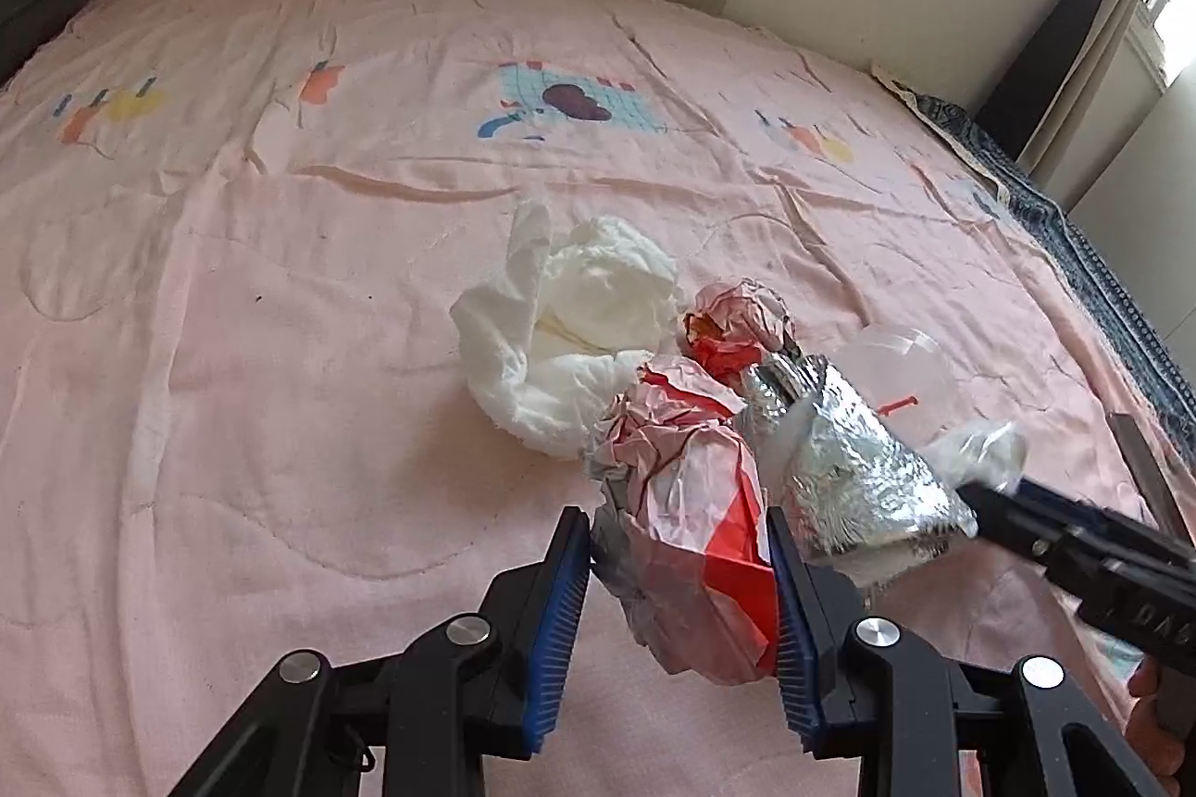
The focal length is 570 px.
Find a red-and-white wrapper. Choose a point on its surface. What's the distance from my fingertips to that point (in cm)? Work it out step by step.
Where the fingertips would meet: at (664, 532), depth ≈ 13.1 cm
Red-and-white wrapper: at (678, 530), depth ≈ 9.4 cm
Forward = object depth - fingertip depth = 9.4 - 13.1 = -3.7 cm
Right of the fingertips ≈ 0.2 cm
Down from the fingertips ≈ -1.0 cm
Total distance = √(forward² + right² + down²) = √((-3.7)² + 0.2² + (-1.0)²) = 3.8 cm
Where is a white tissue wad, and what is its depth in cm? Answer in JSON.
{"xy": [559, 330], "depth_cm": 18.3}
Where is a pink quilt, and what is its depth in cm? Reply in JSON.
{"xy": [209, 442], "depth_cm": 13.9}
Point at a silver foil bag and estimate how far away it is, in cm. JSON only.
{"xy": [867, 509], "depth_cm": 15.5}
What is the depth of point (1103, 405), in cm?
43.3
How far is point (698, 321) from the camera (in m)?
0.232
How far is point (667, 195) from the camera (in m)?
0.322
